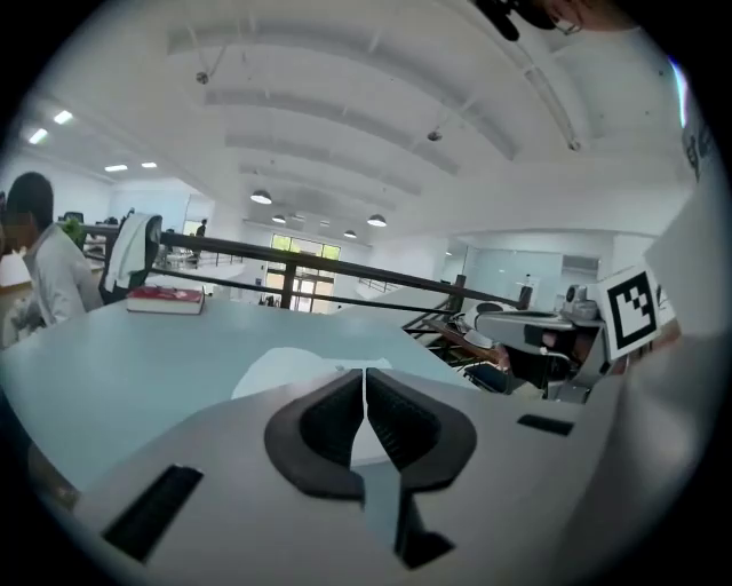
The surface at (x=367, y=149) and the surface at (x=485, y=150): which one is nearer to the camera? Tell me briefly.
Answer: The surface at (x=485, y=150), I think.
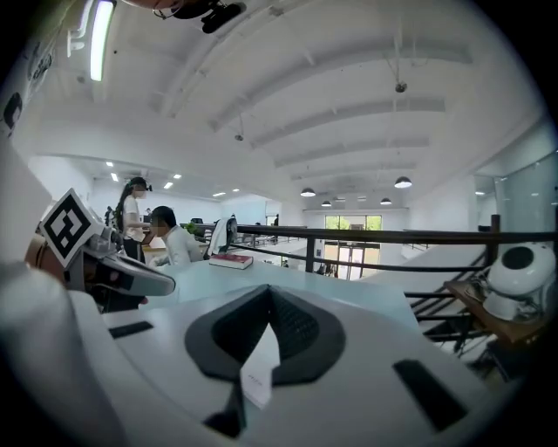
The book near (x=231, y=261) and the surface at (x=215, y=161): which one is nearer to the camera? Tell me briefly.
Answer: The book near (x=231, y=261), I think.
